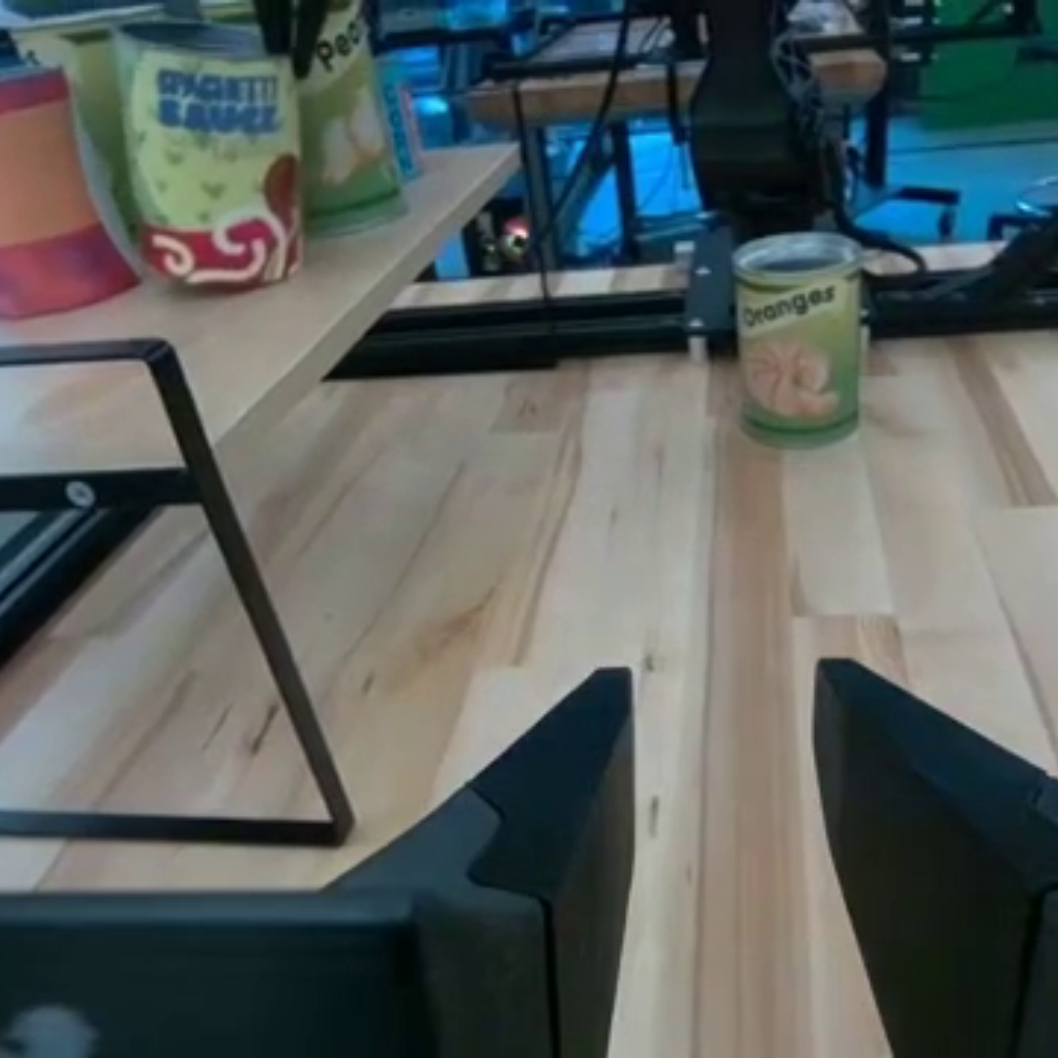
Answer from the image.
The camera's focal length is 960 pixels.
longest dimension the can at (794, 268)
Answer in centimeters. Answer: My estimate is 11.2 centimeters.
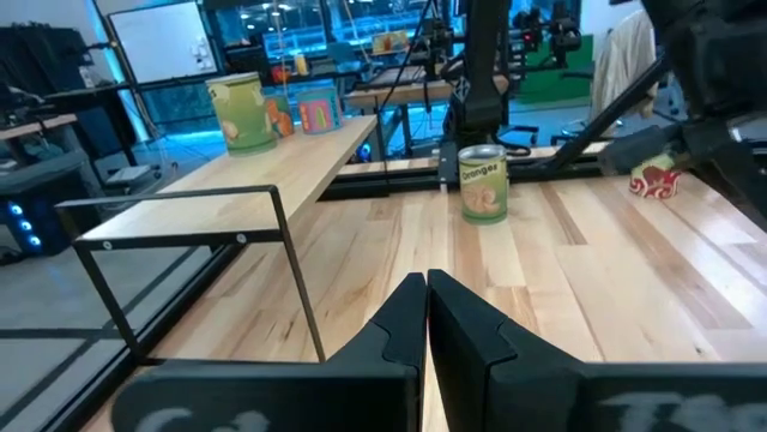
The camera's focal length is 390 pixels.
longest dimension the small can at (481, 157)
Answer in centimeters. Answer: My estimate is 11.1 centimeters.
